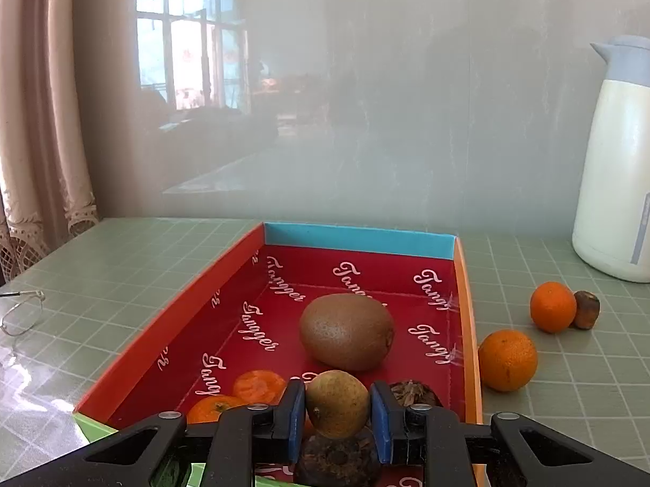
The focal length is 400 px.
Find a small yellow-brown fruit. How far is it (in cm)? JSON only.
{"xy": [335, 399], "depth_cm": 13.2}
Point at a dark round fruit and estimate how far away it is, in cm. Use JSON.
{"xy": [339, 461], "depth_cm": 16.1}
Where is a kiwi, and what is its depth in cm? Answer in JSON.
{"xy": [347, 330], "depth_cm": 23.2}
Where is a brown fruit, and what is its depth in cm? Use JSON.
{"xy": [587, 309], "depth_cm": 27.2}
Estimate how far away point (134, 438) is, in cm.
8.1
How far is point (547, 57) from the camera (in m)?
0.37
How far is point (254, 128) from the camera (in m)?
0.50
